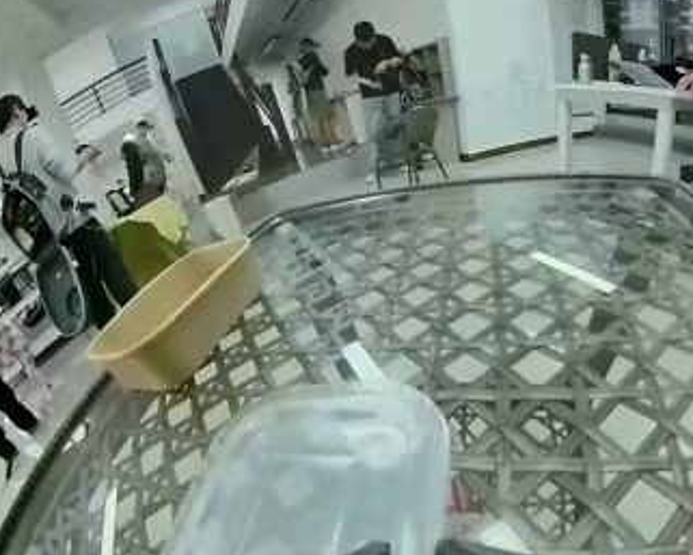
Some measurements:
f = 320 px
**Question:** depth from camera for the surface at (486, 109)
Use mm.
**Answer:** 3285 millimeters.

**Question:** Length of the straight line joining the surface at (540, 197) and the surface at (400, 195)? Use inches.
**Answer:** roughly 7.4 inches

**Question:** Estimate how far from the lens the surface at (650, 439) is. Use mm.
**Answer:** Roughly 89 millimeters from the viewpoint.

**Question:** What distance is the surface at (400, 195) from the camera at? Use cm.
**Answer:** The depth is 46.9 centimeters.

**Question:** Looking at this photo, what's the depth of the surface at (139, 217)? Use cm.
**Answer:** Approximately 193.4 centimeters.

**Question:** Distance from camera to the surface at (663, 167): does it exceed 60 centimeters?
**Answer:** Yes.

